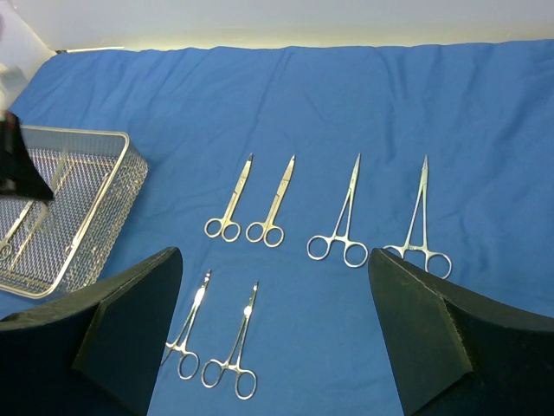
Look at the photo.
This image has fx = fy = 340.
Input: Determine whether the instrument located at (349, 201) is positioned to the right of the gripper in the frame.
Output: yep
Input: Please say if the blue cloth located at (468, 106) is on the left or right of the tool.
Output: right
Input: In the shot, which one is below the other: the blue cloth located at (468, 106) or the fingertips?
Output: the fingertips
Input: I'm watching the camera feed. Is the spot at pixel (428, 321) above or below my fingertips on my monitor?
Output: below
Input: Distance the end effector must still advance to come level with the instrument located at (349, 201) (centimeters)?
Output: about 20.1 cm
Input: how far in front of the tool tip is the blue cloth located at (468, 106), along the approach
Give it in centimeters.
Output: about 30.9 cm
